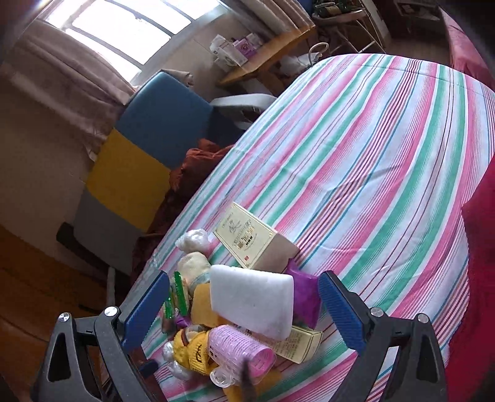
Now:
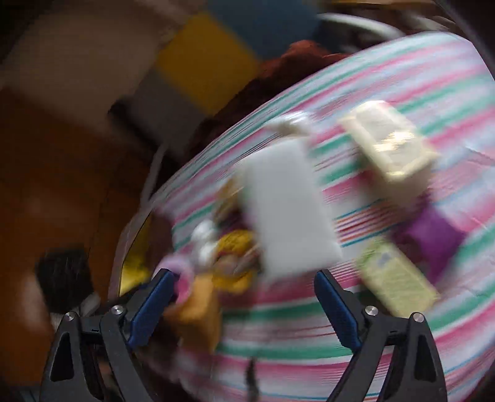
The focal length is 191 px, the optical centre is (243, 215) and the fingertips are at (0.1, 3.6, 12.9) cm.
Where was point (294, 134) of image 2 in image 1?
[194, 248]
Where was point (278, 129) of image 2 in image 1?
[184, 247]
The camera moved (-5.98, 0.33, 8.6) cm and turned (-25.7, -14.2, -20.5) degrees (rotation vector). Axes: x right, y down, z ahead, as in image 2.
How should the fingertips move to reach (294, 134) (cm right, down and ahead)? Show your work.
In image 1: (194, 248)
Lens distortion: too large to triangulate
Estimated depth ≈ 22.9 cm
Right of the camera ≈ 6.7 cm
Down from the camera ≈ -10.8 cm
From the fingertips = (right, down, depth) − fingertips = (6.7, -10.8, 22.9) − (0.1, 3.6, 12.9) = (6.6, -14.4, 10.0) cm
If I closed now, would that point be between the fingertips? no
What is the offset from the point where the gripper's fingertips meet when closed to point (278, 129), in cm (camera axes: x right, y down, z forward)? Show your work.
In image 1: (184, 247)
Lens distortion: too large to triangulate
Estimated depth ≈ 24.7 cm
Right of the camera ≈ 5.0 cm
Down from the camera ≈ -12.2 cm
From the fingertips = (right, down, depth) − fingertips = (5.0, -12.2, 24.7) − (0.1, 3.6, 12.9) = (4.9, -15.8, 11.8) cm
If I closed now, would that point be between the fingertips? no
